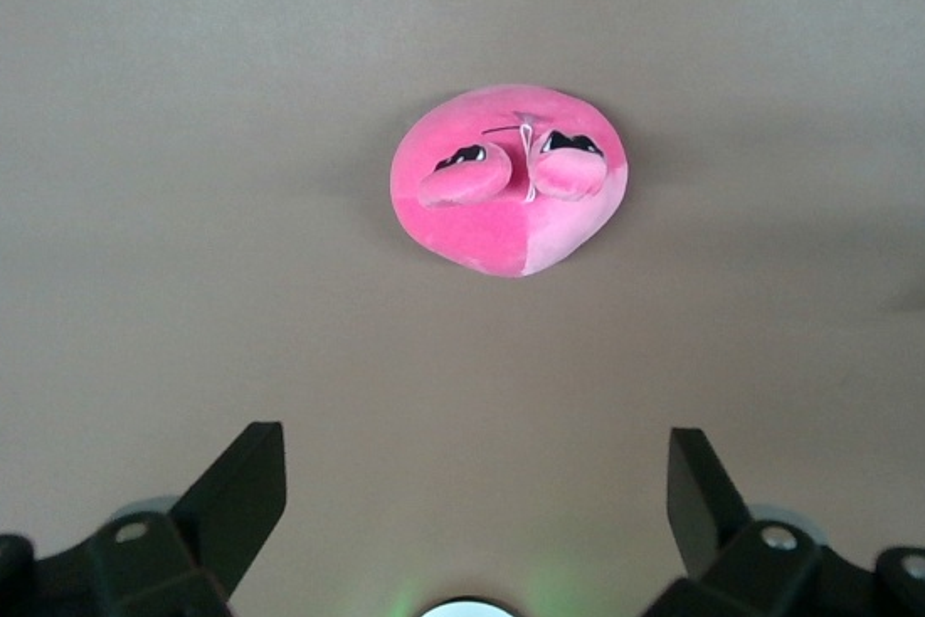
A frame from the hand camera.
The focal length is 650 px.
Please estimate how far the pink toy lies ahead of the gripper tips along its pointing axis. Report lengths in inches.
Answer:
9.8 inches
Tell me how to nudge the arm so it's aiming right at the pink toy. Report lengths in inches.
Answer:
right: 0.1 inches, then up: 2.8 inches
